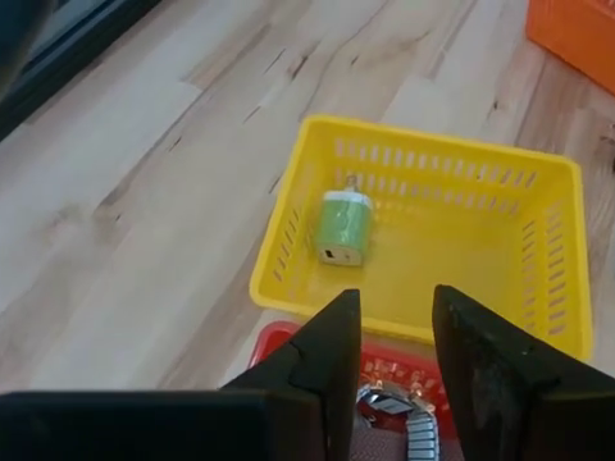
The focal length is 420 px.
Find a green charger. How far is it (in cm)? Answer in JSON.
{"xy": [344, 227], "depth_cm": 22.9}
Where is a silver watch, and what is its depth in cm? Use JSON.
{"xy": [388, 409], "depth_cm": 19.2}
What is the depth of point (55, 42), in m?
0.306
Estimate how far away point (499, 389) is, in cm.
6.8
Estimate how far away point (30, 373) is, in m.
0.217
